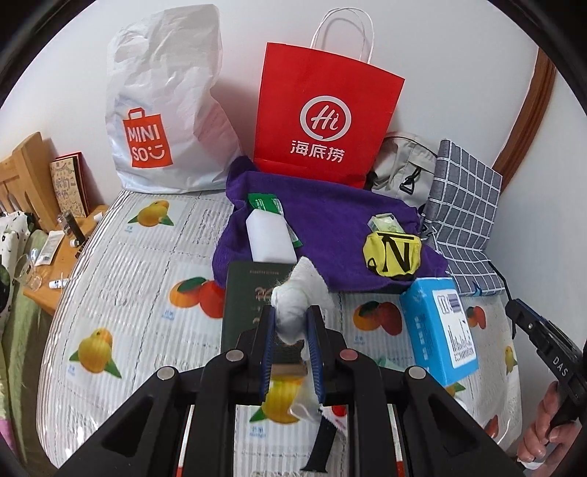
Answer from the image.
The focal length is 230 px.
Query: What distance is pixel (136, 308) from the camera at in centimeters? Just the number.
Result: 24
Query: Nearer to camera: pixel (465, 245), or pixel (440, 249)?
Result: pixel (440, 249)
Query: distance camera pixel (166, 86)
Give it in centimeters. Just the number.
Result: 19
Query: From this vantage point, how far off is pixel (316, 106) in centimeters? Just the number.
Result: 30
